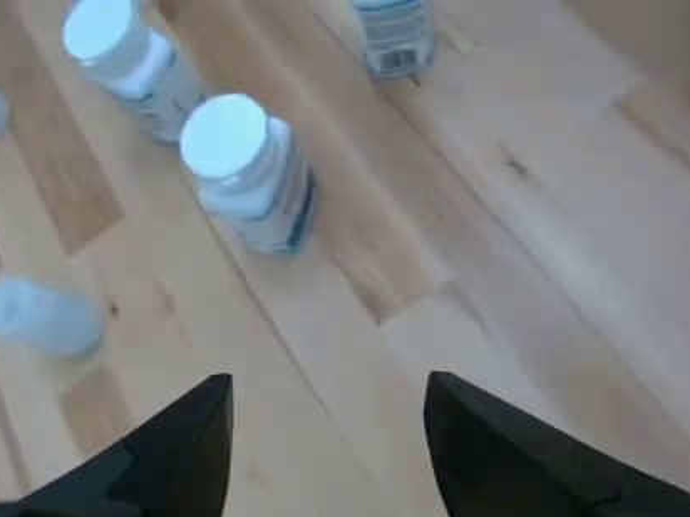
Q: With y growing downward, would a filter keeping objects whose y is greater than the y of the white bottle at (x=245, y=159) keep the small bottle at (x=412, y=35)?
A: no
Q: If a finger tracing straight across the picture must touch the small bottle at (x=412, y=35) before the white bottle at (x=245, y=159), does it start from the left or right?
A: right
Q: Cropping slivers off the image's lower edge, which object is lost sooner, the small bottle at (x=412, y=35) or the white bottle at (x=245, y=159)?
A: the white bottle
Q: To push the small bottle at (x=412, y=35) toward the white bottle at (x=245, y=159), which side of the small bottle at (x=412, y=35) does my hand go on, left or right, from the camera's view?
A: right
